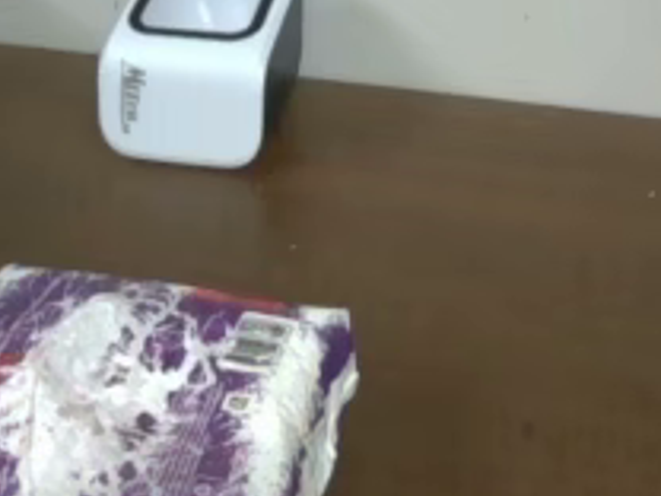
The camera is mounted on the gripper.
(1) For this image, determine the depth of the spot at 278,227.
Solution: 49.7 centimetres
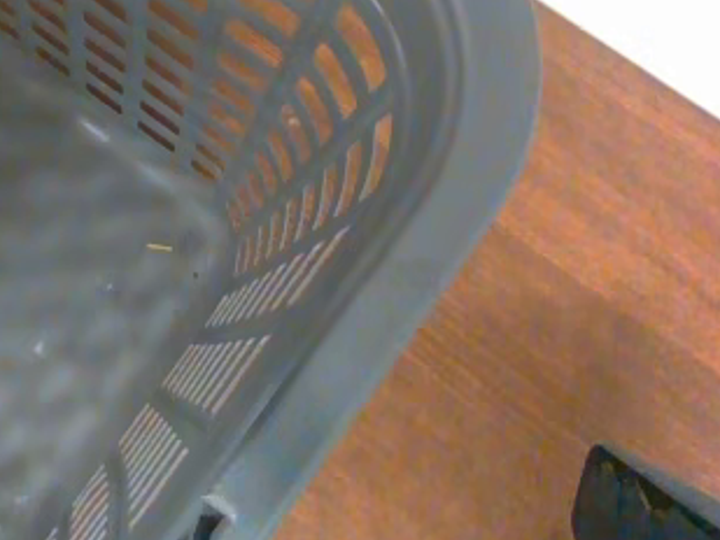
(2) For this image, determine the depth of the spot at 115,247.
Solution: 39.7 centimetres
